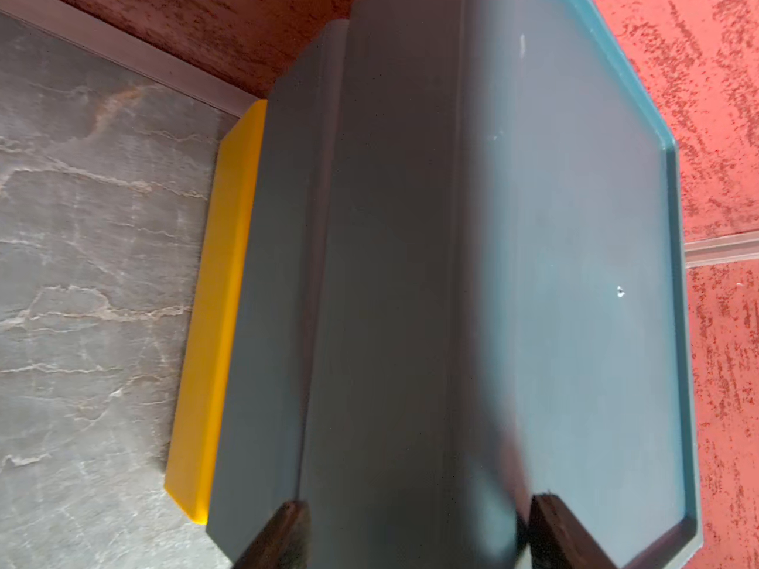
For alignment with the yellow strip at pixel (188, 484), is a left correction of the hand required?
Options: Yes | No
Yes
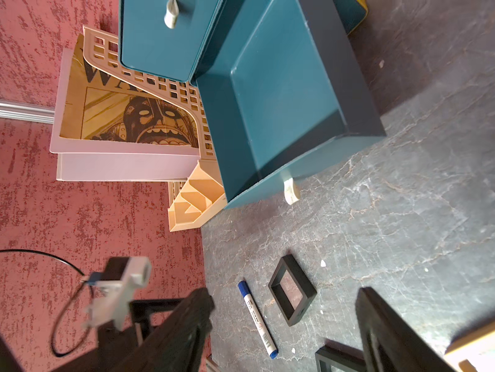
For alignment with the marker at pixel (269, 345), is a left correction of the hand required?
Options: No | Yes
Yes
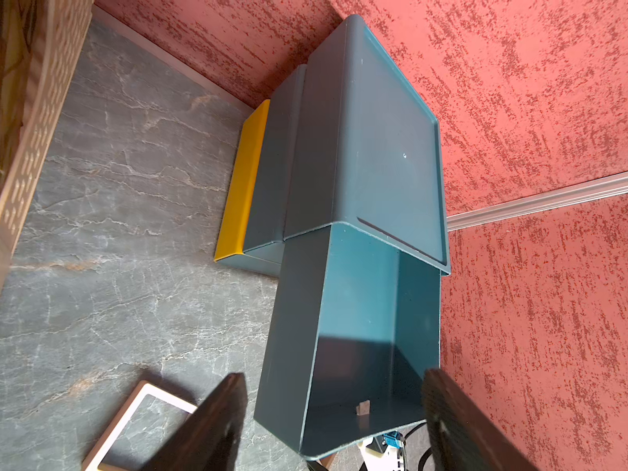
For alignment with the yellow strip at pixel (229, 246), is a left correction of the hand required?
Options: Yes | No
Yes
